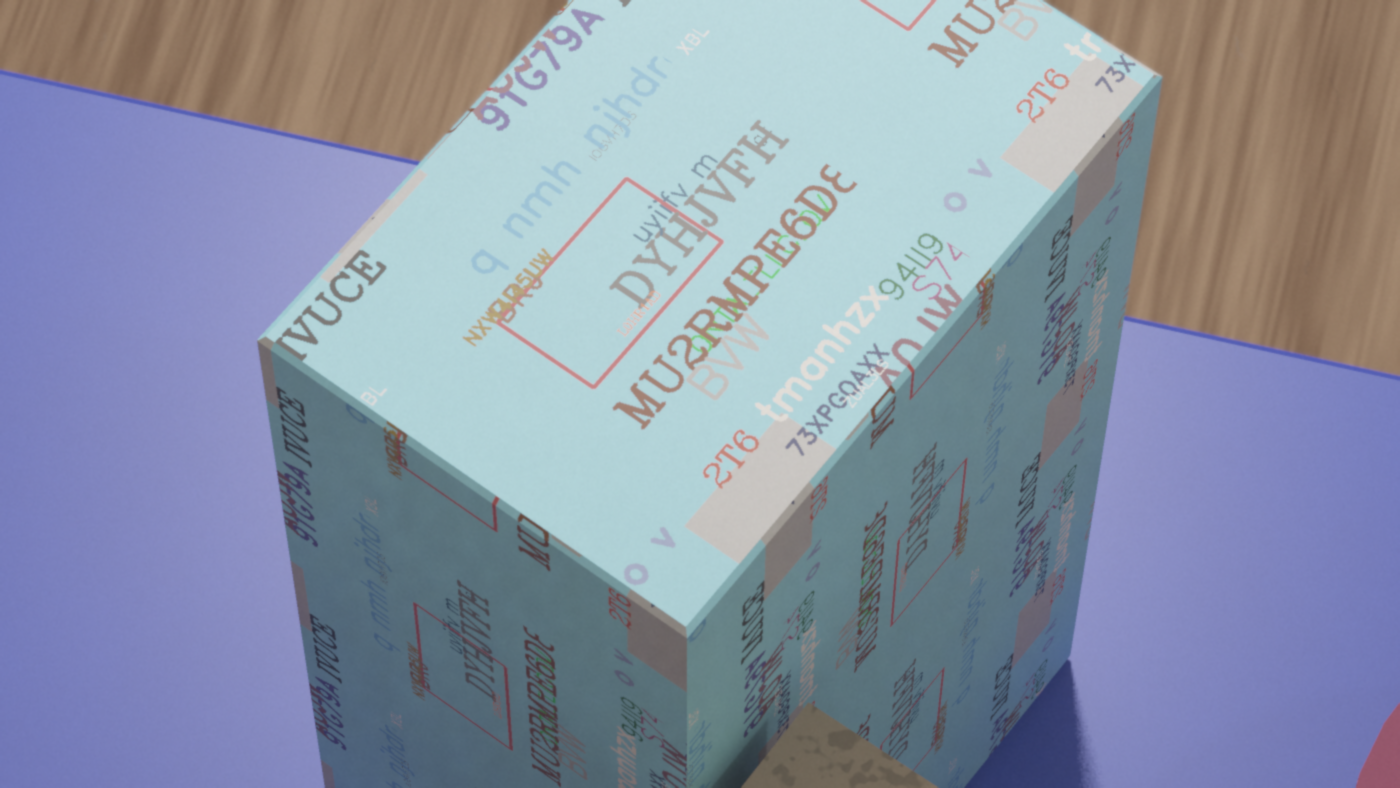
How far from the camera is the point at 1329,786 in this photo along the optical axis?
2.483ft

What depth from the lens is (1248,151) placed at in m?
1.631

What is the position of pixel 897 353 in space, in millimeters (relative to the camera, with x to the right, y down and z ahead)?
(23, -5, 601)

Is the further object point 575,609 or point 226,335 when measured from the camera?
point 226,335

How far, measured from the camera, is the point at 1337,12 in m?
1.656

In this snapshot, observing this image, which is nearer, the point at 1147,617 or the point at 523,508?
the point at 523,508

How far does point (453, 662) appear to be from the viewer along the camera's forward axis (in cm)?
64.3

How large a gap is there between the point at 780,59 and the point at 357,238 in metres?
0.057

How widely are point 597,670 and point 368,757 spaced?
91 millimetres

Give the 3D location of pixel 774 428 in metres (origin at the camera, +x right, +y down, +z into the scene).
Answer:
(0.009, 0.004, 0.596)

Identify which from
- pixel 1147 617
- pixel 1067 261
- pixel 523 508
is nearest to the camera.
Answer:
pixel 523 508

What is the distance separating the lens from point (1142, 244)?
1.615m

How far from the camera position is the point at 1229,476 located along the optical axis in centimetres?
78.1

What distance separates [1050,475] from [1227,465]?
0.324 feet

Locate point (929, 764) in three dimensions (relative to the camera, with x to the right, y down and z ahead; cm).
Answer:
(3.3, 5.3, 72.7)

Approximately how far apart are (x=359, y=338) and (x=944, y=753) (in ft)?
0.528

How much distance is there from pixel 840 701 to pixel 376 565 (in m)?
0.068

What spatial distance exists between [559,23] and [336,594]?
0.083 m

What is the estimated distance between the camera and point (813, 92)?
0.618m

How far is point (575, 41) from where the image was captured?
2.038 feet

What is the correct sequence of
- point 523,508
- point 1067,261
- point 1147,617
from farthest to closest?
point 1147,617 > point 1067,261 > point 523,508

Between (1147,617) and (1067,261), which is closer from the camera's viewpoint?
(1067,261)

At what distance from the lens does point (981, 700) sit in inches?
28.82
